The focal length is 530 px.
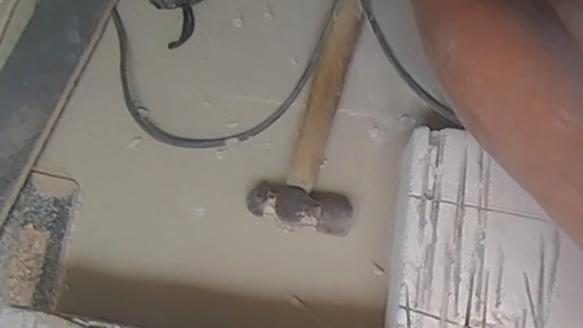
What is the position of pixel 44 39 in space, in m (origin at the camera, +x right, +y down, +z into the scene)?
(-0.255, -0.128, 0.543)

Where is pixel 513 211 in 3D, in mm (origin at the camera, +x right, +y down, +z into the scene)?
(179, 38, 437)

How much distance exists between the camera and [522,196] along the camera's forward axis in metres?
0.440

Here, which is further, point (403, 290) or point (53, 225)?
point (53, 225)

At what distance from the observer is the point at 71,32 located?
550 millimetres

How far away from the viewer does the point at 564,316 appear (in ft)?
1.350

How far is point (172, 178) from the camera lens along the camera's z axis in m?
0.521

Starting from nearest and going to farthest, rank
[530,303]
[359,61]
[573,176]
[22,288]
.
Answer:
[573,176] < [530,303] < [22,288] < [359,61]

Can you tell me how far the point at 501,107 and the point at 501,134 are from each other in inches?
0.62

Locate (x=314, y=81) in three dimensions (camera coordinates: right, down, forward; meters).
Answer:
(0.023, -0.082, 0.536)

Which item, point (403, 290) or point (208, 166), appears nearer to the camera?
point (403, 290)

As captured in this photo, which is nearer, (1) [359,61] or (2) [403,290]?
(2) [403,290]

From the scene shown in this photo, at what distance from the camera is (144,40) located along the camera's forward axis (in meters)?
0.564

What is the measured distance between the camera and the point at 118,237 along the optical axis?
504 millimetres

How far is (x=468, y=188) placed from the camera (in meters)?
0.446

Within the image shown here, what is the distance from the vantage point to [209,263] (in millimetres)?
499

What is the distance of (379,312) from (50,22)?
0.438 m

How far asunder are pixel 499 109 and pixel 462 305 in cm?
17.1

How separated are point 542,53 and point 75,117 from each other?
1.377 ft

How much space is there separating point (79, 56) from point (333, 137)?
0.275 m

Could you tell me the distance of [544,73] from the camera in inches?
12.33

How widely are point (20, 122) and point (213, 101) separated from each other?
0.621 feet

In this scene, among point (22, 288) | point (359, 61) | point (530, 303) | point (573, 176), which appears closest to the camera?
point (573, 176)
